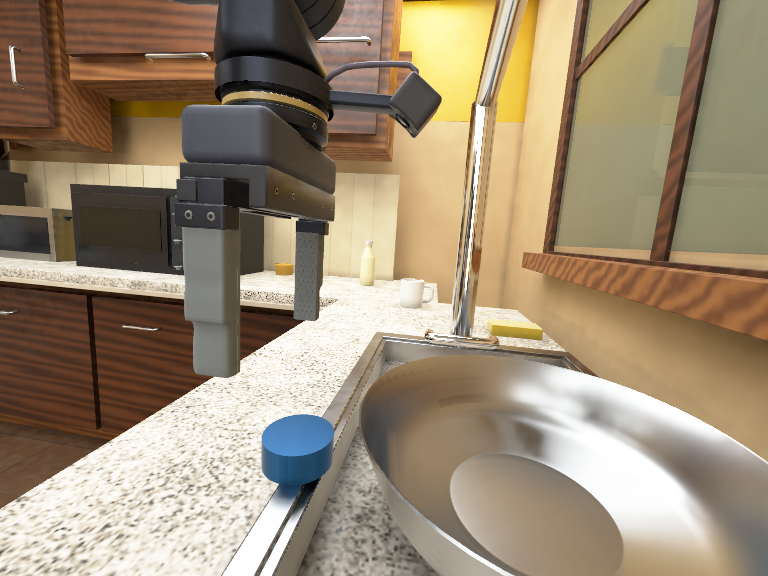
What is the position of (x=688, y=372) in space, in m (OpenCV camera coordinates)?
(0.507, 0.141, 0.542)

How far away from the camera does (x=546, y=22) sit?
1.548 m

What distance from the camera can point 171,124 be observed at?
211.9 cm

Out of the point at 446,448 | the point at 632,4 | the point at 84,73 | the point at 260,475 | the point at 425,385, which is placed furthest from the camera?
the point at 84,73

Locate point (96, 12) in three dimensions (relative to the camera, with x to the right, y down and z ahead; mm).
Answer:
(-1403, -1345, 1591)

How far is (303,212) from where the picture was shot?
0.660ft

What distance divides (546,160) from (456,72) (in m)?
0.854

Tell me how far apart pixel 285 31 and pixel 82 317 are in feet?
6.500

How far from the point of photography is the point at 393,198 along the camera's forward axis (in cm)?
178.6

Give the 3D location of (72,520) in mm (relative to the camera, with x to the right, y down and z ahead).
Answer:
(-250, 187, 262)

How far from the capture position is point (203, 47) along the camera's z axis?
1.536 m

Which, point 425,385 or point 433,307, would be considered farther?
point 433,307

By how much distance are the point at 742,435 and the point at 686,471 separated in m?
0.260

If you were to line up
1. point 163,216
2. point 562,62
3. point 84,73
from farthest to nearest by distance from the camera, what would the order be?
point 84,73 → point 163,216 → point 562,62

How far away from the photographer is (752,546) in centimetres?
22.6

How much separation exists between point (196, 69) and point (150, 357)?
1.416 m

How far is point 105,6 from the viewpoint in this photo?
158.0cm

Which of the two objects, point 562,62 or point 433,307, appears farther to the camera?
point 562,62

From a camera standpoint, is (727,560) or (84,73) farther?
(84,73)

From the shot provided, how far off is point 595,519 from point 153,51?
2273 millimetres

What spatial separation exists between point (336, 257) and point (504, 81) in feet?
4.409

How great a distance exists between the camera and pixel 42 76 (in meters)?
1.683

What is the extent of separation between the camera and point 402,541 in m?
0.262
